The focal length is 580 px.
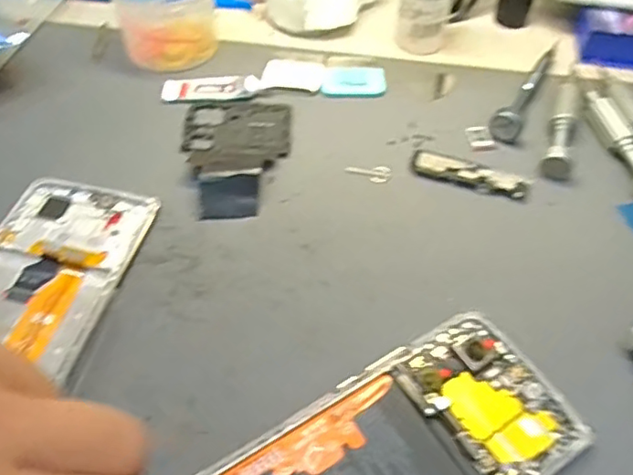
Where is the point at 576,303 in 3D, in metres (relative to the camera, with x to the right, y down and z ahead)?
(0.123, 0.031, 0.272)

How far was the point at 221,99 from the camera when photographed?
0.360 metres

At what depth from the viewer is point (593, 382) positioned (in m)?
0.244

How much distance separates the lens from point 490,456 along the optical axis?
0.223m

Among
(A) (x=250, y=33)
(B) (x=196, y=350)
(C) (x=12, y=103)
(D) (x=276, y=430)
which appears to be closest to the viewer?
(D) (x=276, y=430)

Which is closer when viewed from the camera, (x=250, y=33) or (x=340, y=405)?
(x=340, y=405)

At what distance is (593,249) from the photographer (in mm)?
295

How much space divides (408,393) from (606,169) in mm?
186

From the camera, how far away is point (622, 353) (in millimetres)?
254

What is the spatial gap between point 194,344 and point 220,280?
35mm

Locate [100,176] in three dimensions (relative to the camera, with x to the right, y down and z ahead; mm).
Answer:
(-124, -35, 330)

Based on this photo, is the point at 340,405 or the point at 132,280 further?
the point at 132,280

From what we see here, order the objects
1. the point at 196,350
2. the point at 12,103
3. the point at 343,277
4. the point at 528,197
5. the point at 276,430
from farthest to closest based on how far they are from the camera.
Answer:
1. the point at 12,103
2. the point at 528,197
3. the point at 343,277
4. the point at 196,350
5. the point at 276,430

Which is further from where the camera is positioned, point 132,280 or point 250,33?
point 250,33

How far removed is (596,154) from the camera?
33.4 centimetres

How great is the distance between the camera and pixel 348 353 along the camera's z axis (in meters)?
0.253

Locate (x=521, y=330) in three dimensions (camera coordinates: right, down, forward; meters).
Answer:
(0.092, 0.042, 0.259)

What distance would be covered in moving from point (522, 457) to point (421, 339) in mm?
61

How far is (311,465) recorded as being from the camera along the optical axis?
0.218m

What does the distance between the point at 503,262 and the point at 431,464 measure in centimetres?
10.9

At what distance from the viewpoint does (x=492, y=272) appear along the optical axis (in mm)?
279

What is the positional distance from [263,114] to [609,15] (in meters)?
0.249

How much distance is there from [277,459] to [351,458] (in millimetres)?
28
